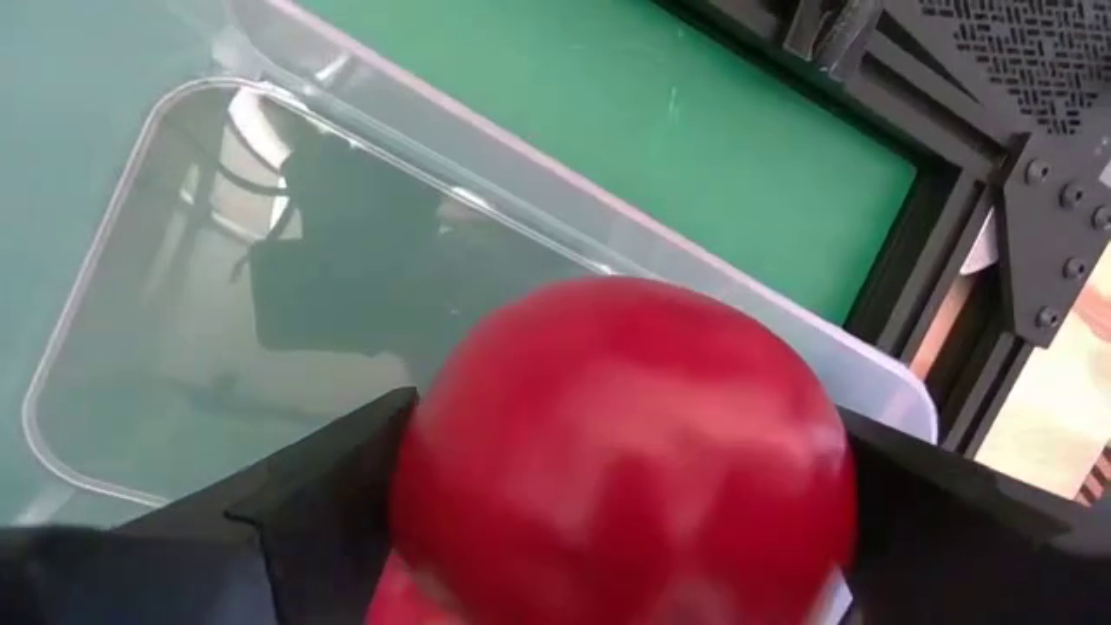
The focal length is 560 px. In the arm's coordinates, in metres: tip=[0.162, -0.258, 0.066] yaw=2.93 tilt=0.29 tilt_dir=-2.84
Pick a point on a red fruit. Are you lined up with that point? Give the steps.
Red fruit: pixel (627, 488)
Spot straight below the gripper: (611, 411)
Offset right in the picture: about -0.012 m (as if seen from straight overhead; perspective puts the point's pixel right of the landing spot)
Offset up in the picture: about 0.008 m (as if seen from straight overhead; perspective puts the point's pixel below the landing spot)
Picture right, in the arm's axes = (cos(yaw), sin(yaw)) = (cos(2.93), sin(2.93)) = (-0.978, 0.210)
Picture up, in the arm's axes = (-sin(yaw), cos(yaw)) = (-0.210, -0.978)
Move = offset right * picture right + offset up * picture up = -0.012 * (-0.978, 0.210) + 0.008 * (-0.210, -0.978) = (0.010, -0.010) m
Target = tip + move = (0.162, -0.258) + (0.010, -0.010) = (0.172, -0.268) m
Distance to move = sqrt(0.010^2 + (-0.010)^2) = 0.014 m
Lined up (within 0.02 m)? 0.014 < 0.02, so yes
